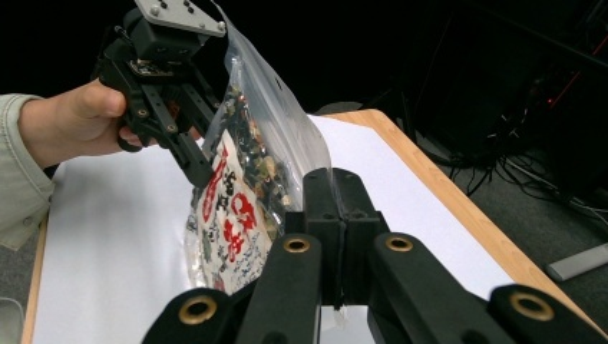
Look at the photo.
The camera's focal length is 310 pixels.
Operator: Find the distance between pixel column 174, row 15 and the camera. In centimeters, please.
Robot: 22.9
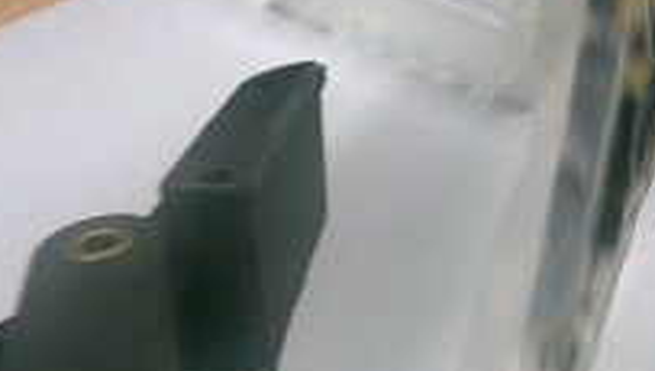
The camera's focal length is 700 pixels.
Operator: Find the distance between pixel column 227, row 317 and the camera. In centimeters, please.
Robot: 8.4
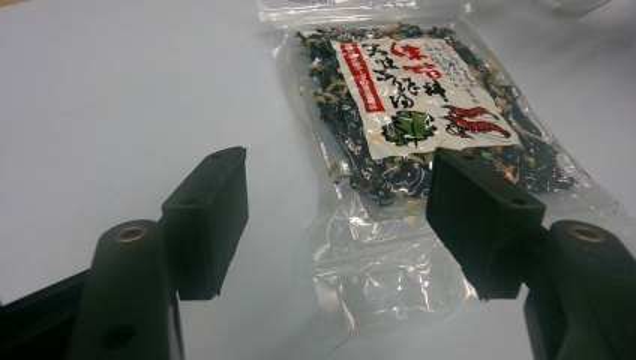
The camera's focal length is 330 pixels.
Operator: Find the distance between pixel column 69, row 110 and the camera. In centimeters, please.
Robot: 20.9
